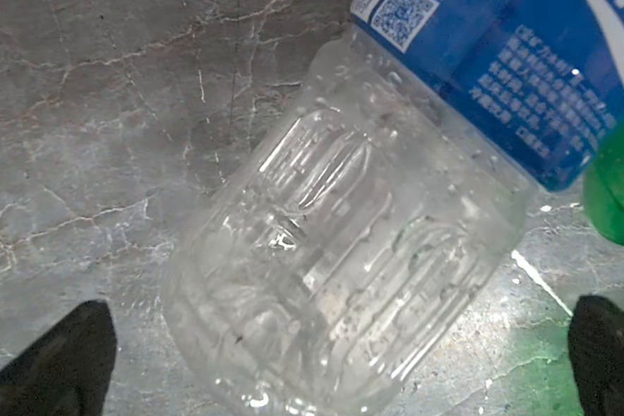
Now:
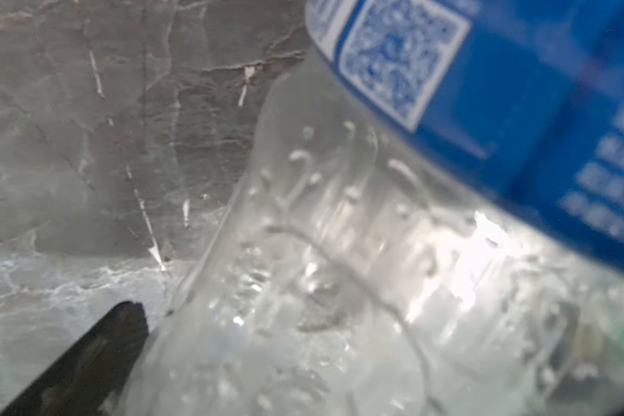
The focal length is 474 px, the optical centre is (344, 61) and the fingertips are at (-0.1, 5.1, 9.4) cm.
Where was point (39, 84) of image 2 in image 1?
[163, 92]
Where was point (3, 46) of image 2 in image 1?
[143, 66]
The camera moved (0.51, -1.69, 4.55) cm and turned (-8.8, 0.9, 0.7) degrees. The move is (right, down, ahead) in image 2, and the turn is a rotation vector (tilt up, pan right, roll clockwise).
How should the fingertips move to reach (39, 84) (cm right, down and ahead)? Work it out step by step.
In image 1: (163, 92)
Lens distortion: small
Corrected for the turn = (163, 92) rotated by (8.8, -0.9, -0.7) degrees = (154, 21)
Disparity in x = 154 − 39 = 115 px
Pixels from centre = 154 − 344 = -190 px
Depth = (focal length × move right − pixels from centre × move ahead) ÷ disparity = (474 × 0.51 − (-190) × 4.55) ÷ 115 = (241.74 − (-864.5)) ÷ 115 = 1106.24 ÷ 115 = 9.6 cm
Right of the camera = (x − centre x) × depth ÷ focal length = (39 − 344) × 9.6 ÷ 474 = -6.2 cm
Down from the camera = (y − centre y) × depth ÷ focal length = (84 − 61) × 9.6 ÷ 474 = 0.5 cm
Offset = (right, down, depth) − fingertips = (-6.2, 0.5, 9.6) − (-0.1, 5.1, 9.4) = (-6.1, -4.6, 0.2) cm
Between the fingers? no
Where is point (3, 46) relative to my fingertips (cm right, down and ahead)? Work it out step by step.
In image 1: (143, 66)
Lens distortion: small
Corrected for the turn = (143, 66) rotated by (8.8, -0.9, -0.7) degrees = (132, -5)
Disparity in x = 132 − 3 = 129 px
Pixels from centre = 132 − 344 = -212 px
Depth = (focal length × move right − pixels from centre × move ahead) ÷ disparity = (474 × 0.51 − (-212) × 4.55) ÷ 129 = (241.74 − (-964.6)) ÷ 129 = 1206.34 ÷ 129 = 9.4 cm
Right of the camera = (x − centre x) × depth ÷ focal length = (3 − 344) × 9.4 ÷ 474 = -6.8 cm
Down from the camera = (y − centre y) × depth ÷ focal length = (46 − 61) × 9.4 ÷ 474 = -0.3 cm
Offset = (right, down, depth) − fingertips = (-6.8, -0.3, 9.4) − (-0.1, 5.1, 9.4) = (-6.7, -5.4, 0.0) cm
Between the fingers? no
